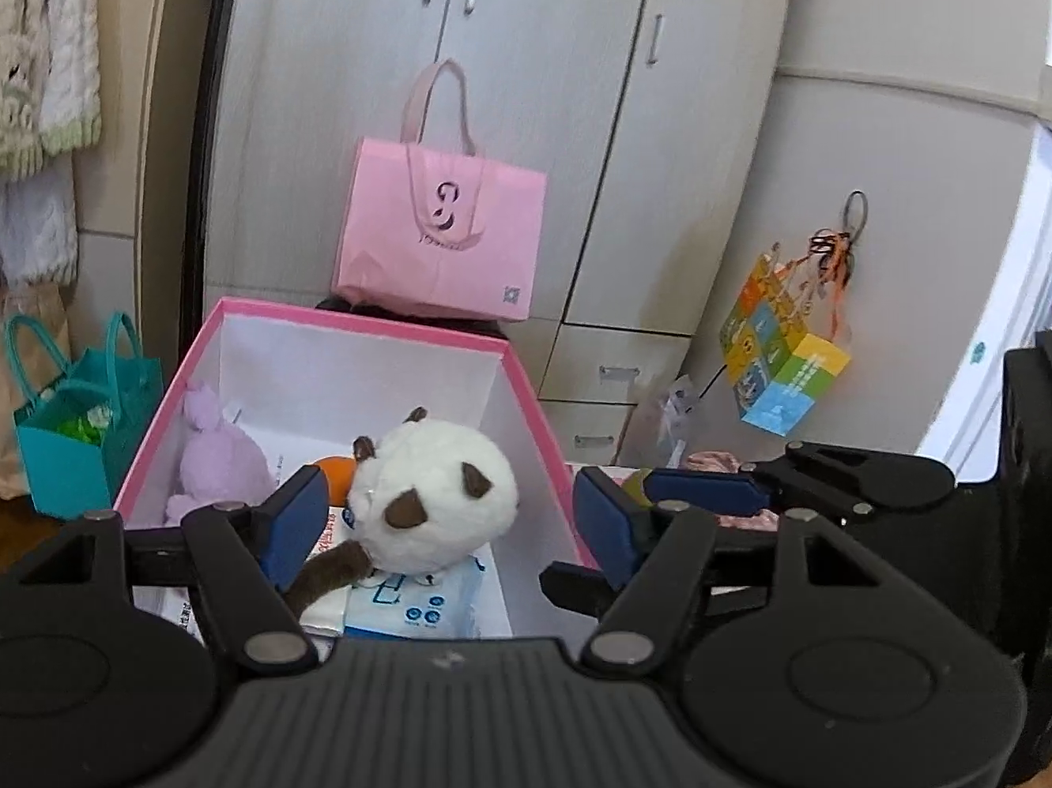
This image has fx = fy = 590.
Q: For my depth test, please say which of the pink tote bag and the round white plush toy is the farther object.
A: The pink tote bag is more distant.
